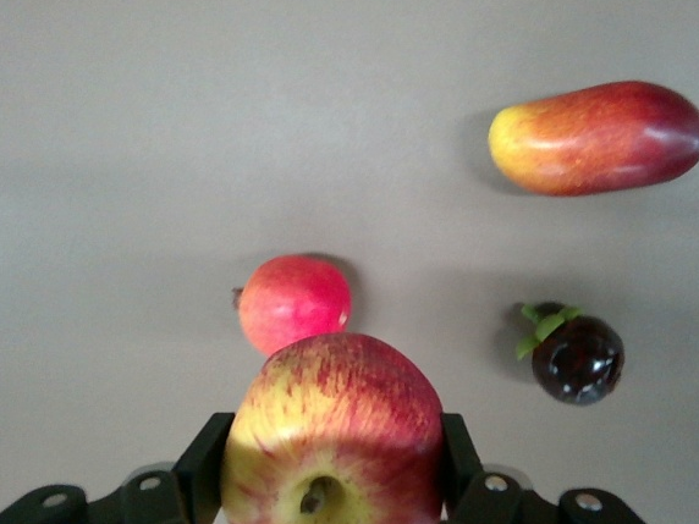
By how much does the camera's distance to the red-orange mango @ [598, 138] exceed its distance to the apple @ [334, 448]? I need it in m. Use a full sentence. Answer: How much farther the red-orange mango @ [598, 138] is than the apple @ [334, 448] from the camera: 0.140 m.
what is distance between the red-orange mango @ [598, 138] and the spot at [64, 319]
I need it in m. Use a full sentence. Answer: The red-orange mango @ [598, 138] and the spot at [64, 319] sit about 0.457 m from each other.
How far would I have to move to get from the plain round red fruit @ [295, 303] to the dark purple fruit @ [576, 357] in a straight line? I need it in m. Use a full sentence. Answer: The estimated distance from the dark purple fruit @ [576, 357] to the plain round red fruit @ [295, 303] is 0.186 m.
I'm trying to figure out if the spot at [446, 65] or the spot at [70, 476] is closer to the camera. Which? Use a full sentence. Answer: Looking at the spot at [446, 65] and the spot at [70, 476], what sits nearer the lens is the spot at [446, 65].
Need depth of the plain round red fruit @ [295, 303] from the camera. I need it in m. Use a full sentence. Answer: The plain round red fruit @ [295, 303] has a depth from the camera of 0.317 m.
